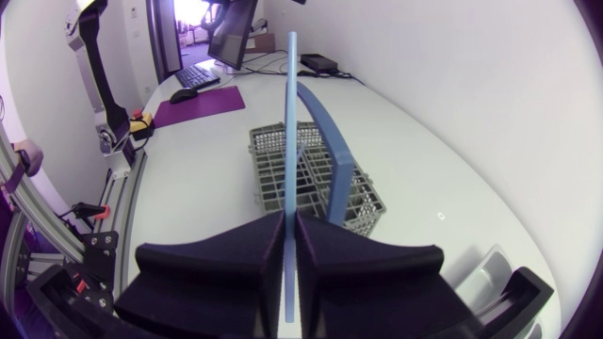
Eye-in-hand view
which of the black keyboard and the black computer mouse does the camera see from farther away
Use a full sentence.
Of the black keyboard and the black computer mouse, the one farther from the camera is the black keyboard.

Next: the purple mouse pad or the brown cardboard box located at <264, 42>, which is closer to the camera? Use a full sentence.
In the depth comparison of the purple mouse pad and the brown cardboard box located at <264, 42>, the closer one is the purple mouse pad.

